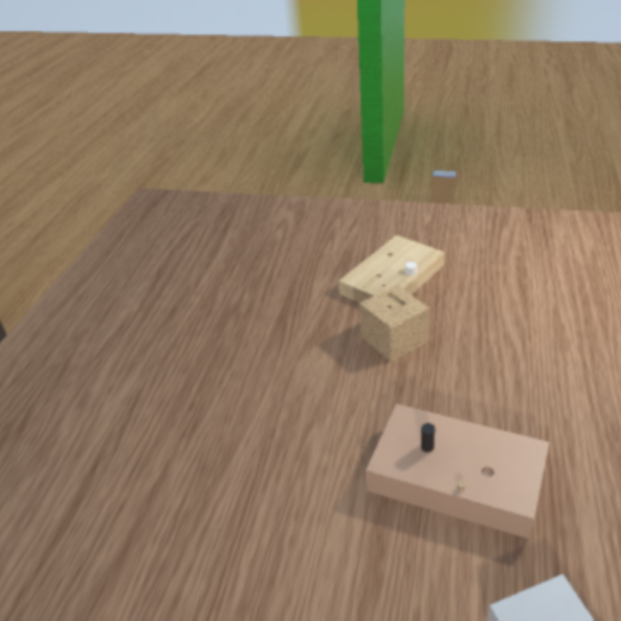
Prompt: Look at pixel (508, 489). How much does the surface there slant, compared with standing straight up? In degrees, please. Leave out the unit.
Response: 90

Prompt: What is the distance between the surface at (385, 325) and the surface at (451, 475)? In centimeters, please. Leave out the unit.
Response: 25.1

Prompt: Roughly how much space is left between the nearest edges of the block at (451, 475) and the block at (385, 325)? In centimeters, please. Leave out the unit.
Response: 11.8

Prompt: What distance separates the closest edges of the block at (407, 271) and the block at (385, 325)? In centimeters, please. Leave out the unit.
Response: 1.3

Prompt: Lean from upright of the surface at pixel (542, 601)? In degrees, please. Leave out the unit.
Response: 90

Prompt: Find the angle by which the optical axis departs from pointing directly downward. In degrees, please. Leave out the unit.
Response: 52

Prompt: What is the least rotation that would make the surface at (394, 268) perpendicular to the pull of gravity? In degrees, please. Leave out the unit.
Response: 0

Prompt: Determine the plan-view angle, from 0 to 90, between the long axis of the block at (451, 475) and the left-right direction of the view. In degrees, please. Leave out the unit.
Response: 25

